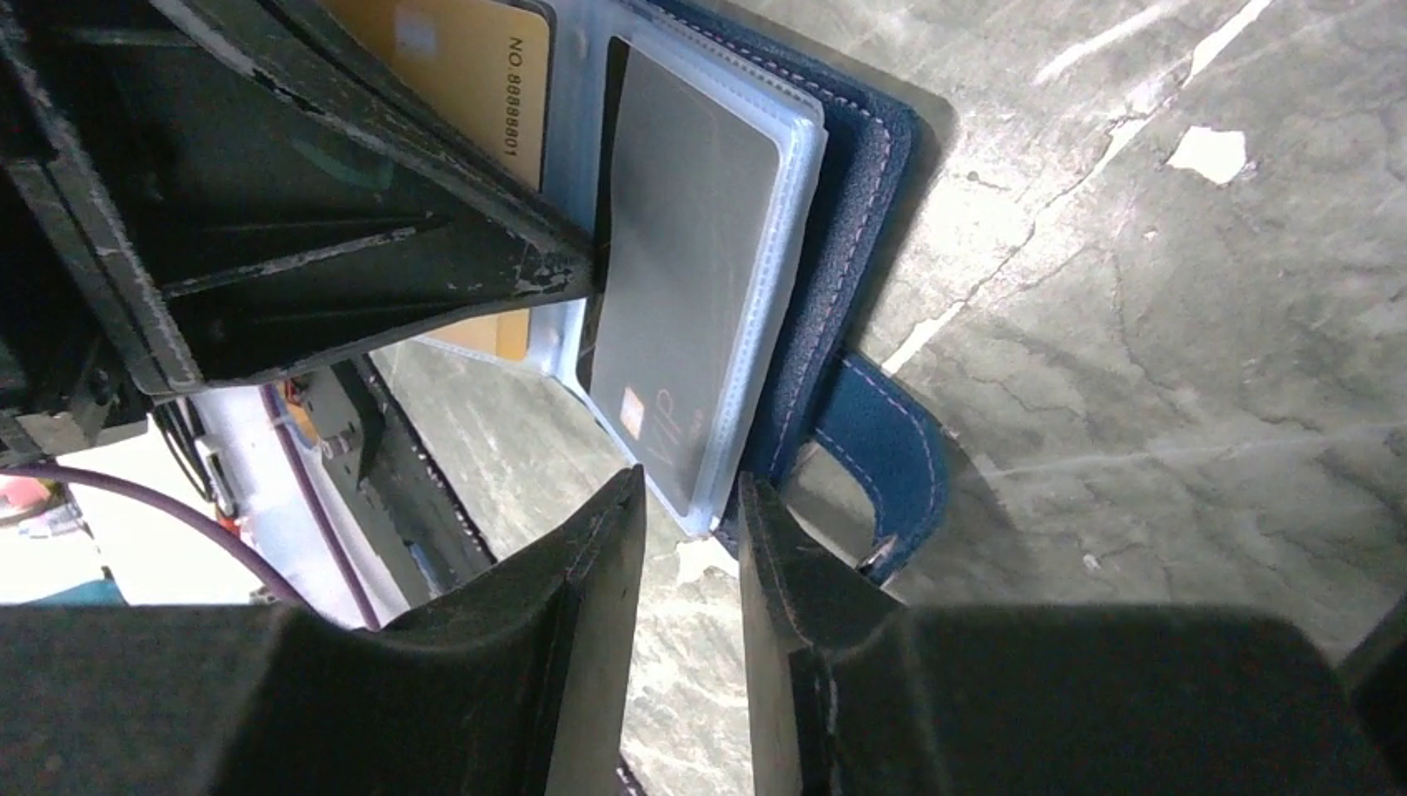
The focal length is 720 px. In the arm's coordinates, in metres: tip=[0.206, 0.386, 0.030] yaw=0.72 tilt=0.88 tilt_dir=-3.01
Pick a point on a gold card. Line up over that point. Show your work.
Gold card: at (467, 48)
Spot straight below the gripper: (697, 480)
Gap right in the picture ≈ -0.051 m
Gap up in the picture ≈ 0.082 m
Picture right, in the arm's axes = (cos(yaw), sin(yaw)) = (cos(0.72), sin(0.72)) = (0.752, 0.659)
Picture up, in the arm's axes = (-sin(yaw), cos(yaw)) = (-0.659, 0.752)
Move = gap right × picture right + gap up × picture up = -0.051 × (0.752, 0.659) + 0.082 × (-0.659, 0.752) = (-0.092, 0.028) m
New position = tip + move = (0.206, 0.386) + (-0.092, 0.028) = (0.114, 0.414) m
Length of the move = √((-0.092)² + 0.028²) = 0.096 m
Lined up before the move (within 0.02 m)? 0.096 ≥ 0.02, so no
